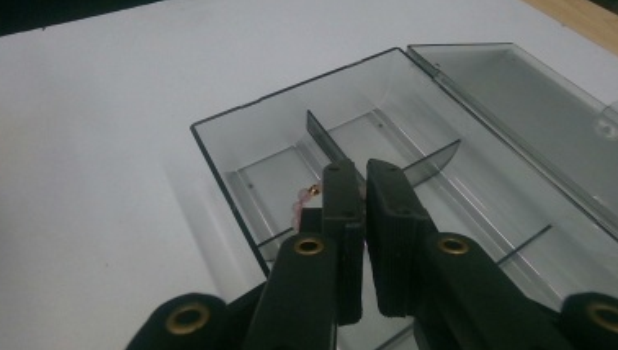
Operator: What's the z-distance of point <438, 265> from the camera in inches?
Robot: Its depth is about 2.5 inches.
Operator: What's the z-distance of point <211, 197> from the camera in inches?
Robot: Its depth is about 7.9 inches.
Operator: What's the z-distance of point <512, 149> from the camera in inches?
Robot: Its depth is about 6.4 inches.
Operator: What's the z-distance of point <538, 280> from the camera in inches?
Robot: Its depth is about 6.5 inches.
Operator: What's the z-distance of point <368, 236> from the camera in inches?
Robot: Its depth is about 3.5 inches.
Operator: What's the z-distance of point <479, 53> from the camera in inches?
Robot: Its depth is about 10.5 inches.
Operator: Tell me how far into the scene point <84, 28> sits, measured from the camera. (Unit: inches)
Robot: That's 11.3 inches.
